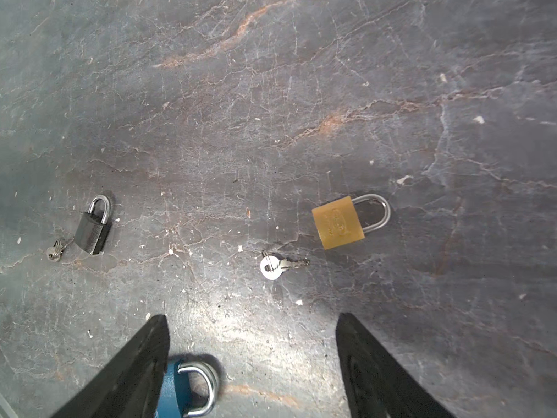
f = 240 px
<question>If this photo were rotated 180 degrees, which would then sit nearer the bottom edge, the blue padlock at 175,403 or the brass padlock at 338,224?</question>
<answer>the brass padlock</answer>
<question>If the brass padlock at 338,224 were nudged slightly to the left in the image, would the gap between it and the small silver key at 61,244 in the photo shrink?</question>
<answer>yes</answer>
<question>To reach the black padlock at 92,230 from the image centre, should the gripper move towards or away from the image's right edge?</question>
<answer>away from</answer>
<question>Sweeping your eyes across this photo in one direction, from which side, right or left, should you start so that the blue padlock at 175,403 is seen before the small silver key at 61,244?</question>
<answer>right</answer>
<question>If the blue padlock at 175,403 tows the brass padlock at 338,224 behind it, which way is the pair heading in the image, right or left?</question>
<answer>left</answer>
